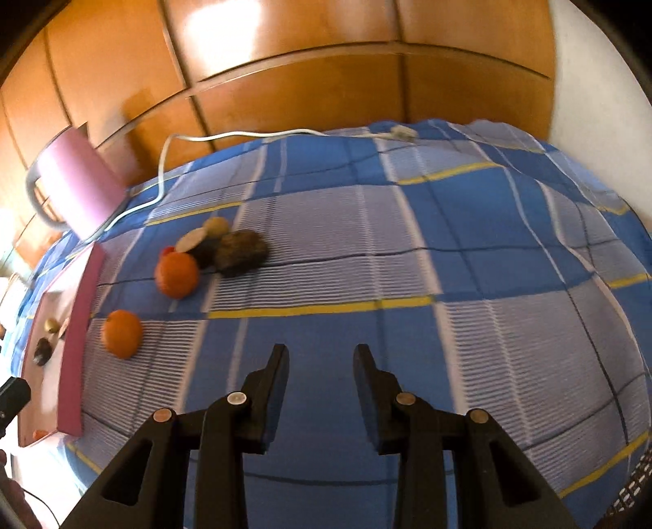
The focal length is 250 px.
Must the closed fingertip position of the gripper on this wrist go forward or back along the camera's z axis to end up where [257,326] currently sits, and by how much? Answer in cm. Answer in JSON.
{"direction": "forward", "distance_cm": 4.1}

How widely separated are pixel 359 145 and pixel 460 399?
0.970 ft

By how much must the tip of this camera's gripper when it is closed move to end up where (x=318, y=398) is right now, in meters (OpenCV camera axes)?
(-0.002, 0.028, 0.002)

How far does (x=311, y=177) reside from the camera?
11.43 inches

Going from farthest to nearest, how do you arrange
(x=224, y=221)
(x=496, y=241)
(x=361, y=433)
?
(x=224, y=221)
(x=496, y=241)
(x=361, y=433)

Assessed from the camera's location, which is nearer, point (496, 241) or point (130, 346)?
point (130, 346)

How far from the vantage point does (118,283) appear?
0.236 metres

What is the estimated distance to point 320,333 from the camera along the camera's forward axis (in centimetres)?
15.9

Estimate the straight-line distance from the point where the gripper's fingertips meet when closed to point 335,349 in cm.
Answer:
2.3

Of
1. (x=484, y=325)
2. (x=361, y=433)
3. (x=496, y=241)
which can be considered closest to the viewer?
(x=361, y=433)

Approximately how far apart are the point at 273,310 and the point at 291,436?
0.090m

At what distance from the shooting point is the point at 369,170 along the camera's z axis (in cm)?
27.4

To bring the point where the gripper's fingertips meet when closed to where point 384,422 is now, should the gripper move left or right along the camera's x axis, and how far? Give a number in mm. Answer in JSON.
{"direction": "right", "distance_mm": 19}

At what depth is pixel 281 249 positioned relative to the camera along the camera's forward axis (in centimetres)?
21.8

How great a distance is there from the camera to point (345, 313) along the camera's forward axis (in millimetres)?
166

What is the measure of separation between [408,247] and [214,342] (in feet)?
0.548

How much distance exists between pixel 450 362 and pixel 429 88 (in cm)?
47.5

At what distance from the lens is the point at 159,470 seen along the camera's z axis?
3.9cm

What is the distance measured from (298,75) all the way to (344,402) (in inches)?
19.04

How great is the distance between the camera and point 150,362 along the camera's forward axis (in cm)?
16.3

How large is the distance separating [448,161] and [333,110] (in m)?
0.266

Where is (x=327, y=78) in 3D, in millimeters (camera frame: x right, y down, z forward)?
(13, -365, 334)

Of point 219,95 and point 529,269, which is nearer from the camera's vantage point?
point 529,269

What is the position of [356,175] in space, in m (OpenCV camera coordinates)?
(0.043, -0.129, 0.276)

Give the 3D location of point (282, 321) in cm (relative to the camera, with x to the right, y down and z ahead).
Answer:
(-2.6, 2.6, 17.0)

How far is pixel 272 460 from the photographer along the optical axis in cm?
10.9

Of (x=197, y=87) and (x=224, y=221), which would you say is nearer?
(x=224, y=221)
